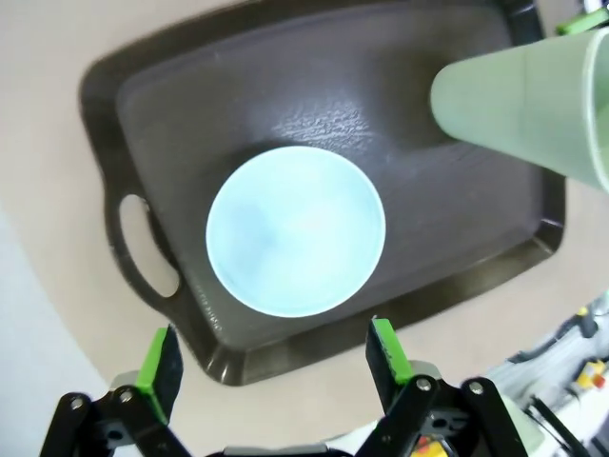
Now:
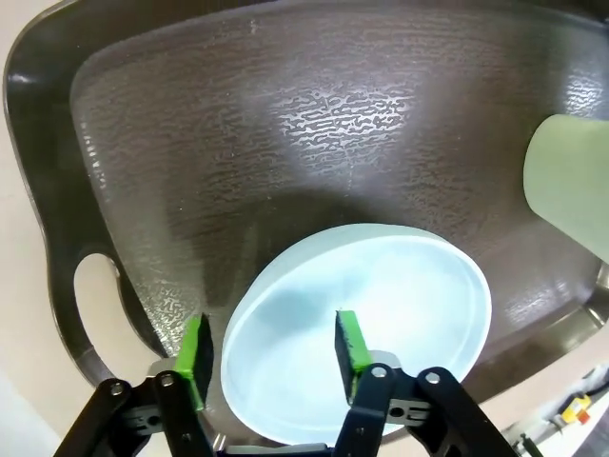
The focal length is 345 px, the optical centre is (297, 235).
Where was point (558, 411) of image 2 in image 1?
[572, 378]
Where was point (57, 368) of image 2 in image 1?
[101, 297]
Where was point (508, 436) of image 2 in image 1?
[520, 401]
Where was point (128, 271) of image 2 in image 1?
[154, 208]
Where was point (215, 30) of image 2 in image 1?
[196, 59]
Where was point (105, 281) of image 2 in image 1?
[139, 216]
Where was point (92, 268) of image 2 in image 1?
[131, 207]
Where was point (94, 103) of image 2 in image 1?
[130, 106]
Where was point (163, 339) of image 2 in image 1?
[177, 257]
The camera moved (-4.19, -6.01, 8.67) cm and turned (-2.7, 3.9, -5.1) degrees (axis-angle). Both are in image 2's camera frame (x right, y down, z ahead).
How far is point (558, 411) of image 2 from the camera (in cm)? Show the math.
Match in image 1: (572, 378)
Lens distortion: too large to triangulate
Estimated depth ≈ 69.9 cm
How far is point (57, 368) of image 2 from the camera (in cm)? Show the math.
Match in image 1: (101, 297)
Lens distortion: too large to triangulate
Estimated depth ≈ 17.4 cm
